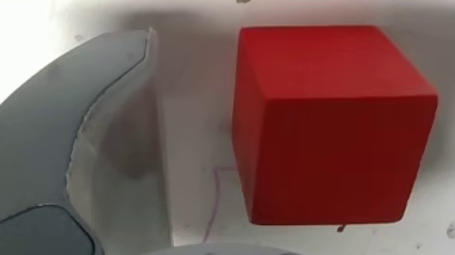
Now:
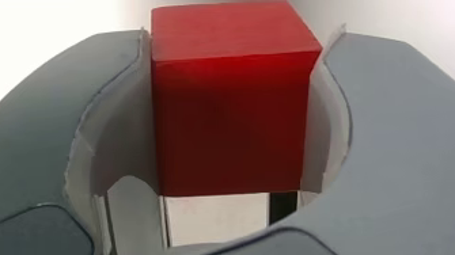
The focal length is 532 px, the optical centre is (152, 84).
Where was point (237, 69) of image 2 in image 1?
moved
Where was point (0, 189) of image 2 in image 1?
on the gripper
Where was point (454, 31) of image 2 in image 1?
out of view
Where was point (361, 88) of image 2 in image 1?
out of view
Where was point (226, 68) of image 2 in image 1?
moved
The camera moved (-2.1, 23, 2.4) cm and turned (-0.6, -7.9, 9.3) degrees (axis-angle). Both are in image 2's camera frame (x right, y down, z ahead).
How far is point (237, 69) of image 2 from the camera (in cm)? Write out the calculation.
Same point in image 1: it moved, so can't triangulate
Depth by eye ≈ 11.1 cm
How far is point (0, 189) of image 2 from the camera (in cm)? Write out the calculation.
Same point in image 1: it moves with the camera, so can't triangulate
Depth by eye ≈ 7.9 cm
